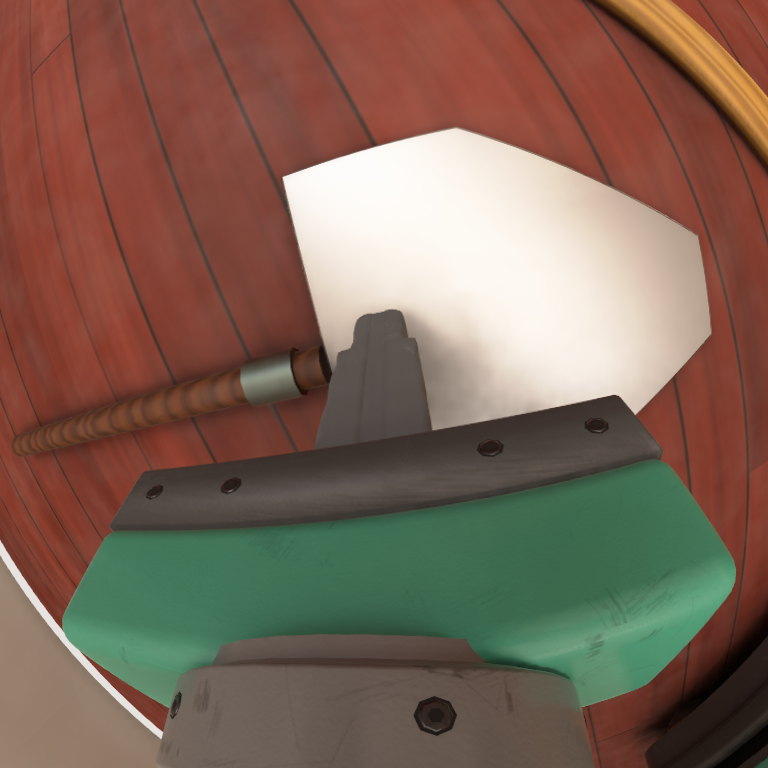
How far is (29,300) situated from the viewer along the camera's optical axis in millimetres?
243

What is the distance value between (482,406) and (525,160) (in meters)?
0.135

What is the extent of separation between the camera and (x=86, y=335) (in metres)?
0.242

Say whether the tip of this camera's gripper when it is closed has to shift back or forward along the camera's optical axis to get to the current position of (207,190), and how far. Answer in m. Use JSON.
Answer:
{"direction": "forward", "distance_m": 0.026}

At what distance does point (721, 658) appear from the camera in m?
0.260

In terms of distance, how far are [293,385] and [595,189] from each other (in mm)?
193

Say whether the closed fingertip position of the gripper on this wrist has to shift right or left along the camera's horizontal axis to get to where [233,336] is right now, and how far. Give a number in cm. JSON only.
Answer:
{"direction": "left", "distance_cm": 9.1}

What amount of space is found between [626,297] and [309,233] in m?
0.175

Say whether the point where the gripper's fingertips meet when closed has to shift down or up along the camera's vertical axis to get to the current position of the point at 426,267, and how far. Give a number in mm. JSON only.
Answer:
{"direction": "up", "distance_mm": 37}

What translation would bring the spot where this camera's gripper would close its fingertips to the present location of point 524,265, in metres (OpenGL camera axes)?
(0.072, 0.038, -0.006)

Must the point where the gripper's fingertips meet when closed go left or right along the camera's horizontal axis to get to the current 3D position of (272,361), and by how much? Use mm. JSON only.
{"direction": "left", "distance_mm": 59}

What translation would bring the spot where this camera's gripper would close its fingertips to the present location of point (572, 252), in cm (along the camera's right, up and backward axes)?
(9.8, 4.6, 0.0)

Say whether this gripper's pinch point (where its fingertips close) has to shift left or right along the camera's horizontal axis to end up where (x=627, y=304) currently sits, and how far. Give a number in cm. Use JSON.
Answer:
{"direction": "right", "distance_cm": 13.2}

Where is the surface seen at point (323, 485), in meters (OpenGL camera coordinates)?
(-0.011, -0.018, -0.069)

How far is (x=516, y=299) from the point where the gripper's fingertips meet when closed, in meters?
0.072

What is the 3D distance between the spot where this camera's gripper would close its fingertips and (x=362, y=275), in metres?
0.041

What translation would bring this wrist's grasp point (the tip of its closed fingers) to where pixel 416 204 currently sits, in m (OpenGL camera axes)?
(0.017, 0.070, -0.006)

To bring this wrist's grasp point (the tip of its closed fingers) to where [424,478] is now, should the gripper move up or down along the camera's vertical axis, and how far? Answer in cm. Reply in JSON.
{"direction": "down", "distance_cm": 3.8}

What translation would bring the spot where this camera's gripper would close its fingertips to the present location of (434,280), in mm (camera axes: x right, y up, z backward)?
(26, 31, -14)

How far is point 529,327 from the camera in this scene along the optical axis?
0.648ft
